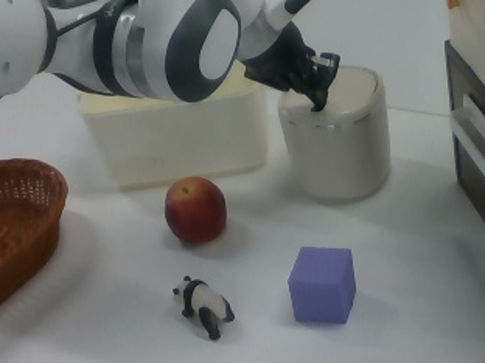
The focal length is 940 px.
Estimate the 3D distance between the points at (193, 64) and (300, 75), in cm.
23.6
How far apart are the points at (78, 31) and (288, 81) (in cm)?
28.1
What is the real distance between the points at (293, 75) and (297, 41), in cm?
4.9
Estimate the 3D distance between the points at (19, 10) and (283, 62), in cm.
39.0
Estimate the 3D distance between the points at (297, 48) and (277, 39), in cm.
3.6
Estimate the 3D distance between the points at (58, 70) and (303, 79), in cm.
30.2
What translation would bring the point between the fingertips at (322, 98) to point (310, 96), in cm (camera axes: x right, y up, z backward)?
-1.4, 0.0, 2.5
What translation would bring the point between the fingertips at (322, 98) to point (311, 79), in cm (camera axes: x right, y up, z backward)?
-1.1, 2.0, 4.6
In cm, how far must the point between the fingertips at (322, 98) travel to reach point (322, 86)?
6.9
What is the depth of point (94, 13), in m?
0.925
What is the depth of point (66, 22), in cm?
90.4
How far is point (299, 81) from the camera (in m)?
1.110
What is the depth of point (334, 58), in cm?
109.0
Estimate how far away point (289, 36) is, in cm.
104.1
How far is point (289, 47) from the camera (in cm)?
104.5
